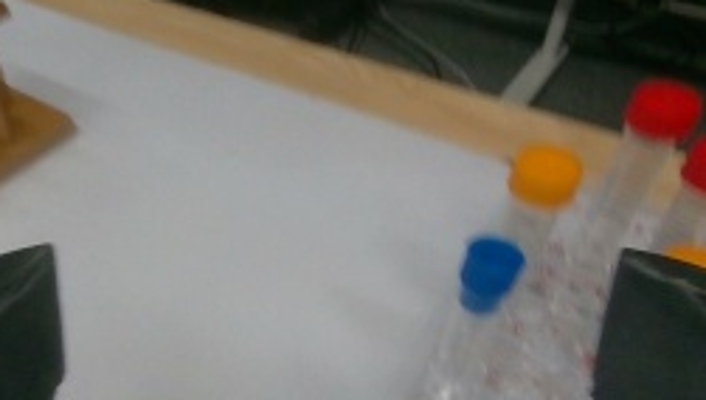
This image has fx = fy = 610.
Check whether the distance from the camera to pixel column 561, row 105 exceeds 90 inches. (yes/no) No.
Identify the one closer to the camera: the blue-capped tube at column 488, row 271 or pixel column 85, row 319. The blue-capped tube at column 488, row 271.
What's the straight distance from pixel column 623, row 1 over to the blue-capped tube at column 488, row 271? About 79.4 inches.
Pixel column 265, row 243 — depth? About 13.2 inches.
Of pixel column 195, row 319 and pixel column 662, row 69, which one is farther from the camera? Pixel column 662, row 69.
